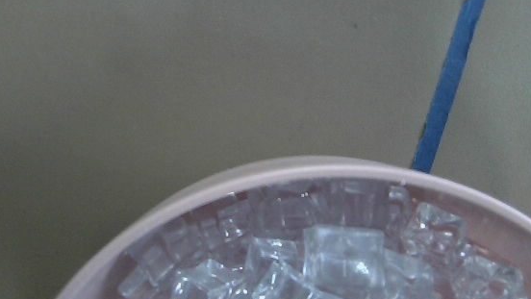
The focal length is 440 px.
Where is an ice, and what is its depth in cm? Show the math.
Location: (343, 257)
Endpoints: (304, 262), (382, 264)
Size in pixels = sqrt((382 - 304)**2 + (264 - 262)**2) = 78 px
Physical size ~ 2.9 cm
Depth = focal length * physical size / size in pixels = 440 * 2.9 / 78 = 16.4 cm
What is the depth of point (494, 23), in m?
0.210
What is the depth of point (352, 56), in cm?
21.3
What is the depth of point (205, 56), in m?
0.213
